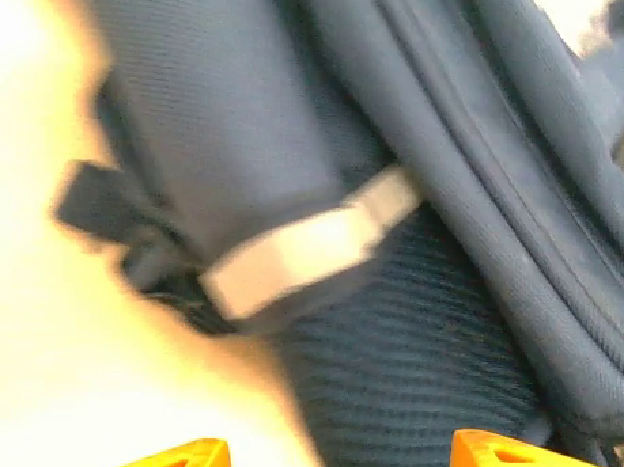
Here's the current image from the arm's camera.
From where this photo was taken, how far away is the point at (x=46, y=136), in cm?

14.4cm.

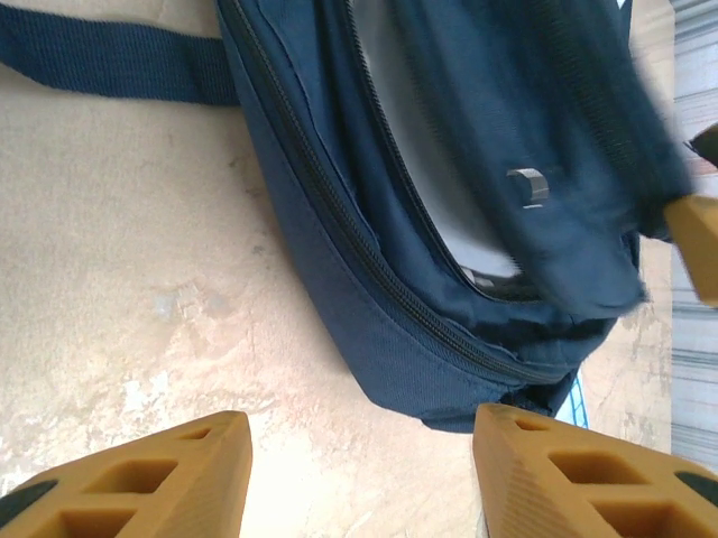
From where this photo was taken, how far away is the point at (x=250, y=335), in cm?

17.8cm.

